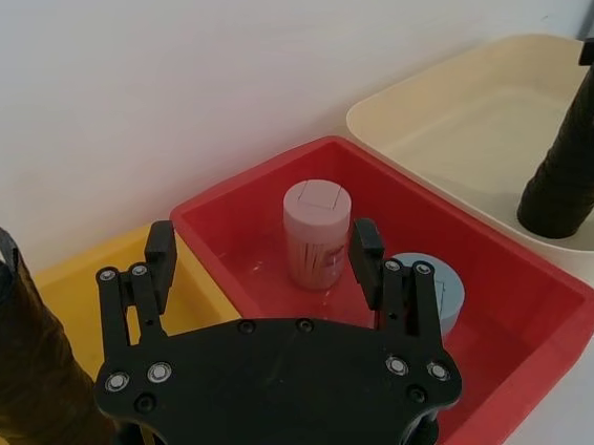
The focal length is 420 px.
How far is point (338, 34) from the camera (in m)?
0.397
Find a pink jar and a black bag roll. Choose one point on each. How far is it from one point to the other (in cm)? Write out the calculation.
Pink jar: at (317, 204), depth ≈ 30.3 cm
Black bag roll: at (0, 361), depth ≈ 15.6 cm
Gap across the image ≈ 15.2 cm
Depth gap = 30.3 - 15.6 = 14.7 cm
Distance = √(gap across the image² + depth gap²) = √(15.2² + 14.7²) = 21.1 cm
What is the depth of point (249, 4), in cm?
32.8
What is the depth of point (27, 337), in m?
0.165
